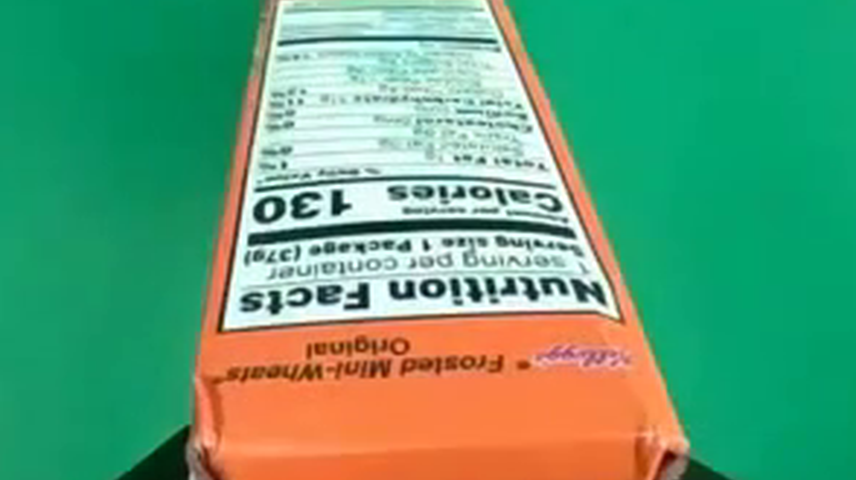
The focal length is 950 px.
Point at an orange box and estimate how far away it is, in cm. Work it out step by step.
Position in the image: (441, 437)
Edges: (196, 405), (671, 405)
Span in pixels = 671 − 196 = 475 px
Real span ≈ 3.4 cm
Distance from the camera = focal length × real span ÷ span in pixels = 950 × 3.4 ÷ 475 = 6.8 cm
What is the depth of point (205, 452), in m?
0.07
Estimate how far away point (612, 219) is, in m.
0.22
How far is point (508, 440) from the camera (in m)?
0.07
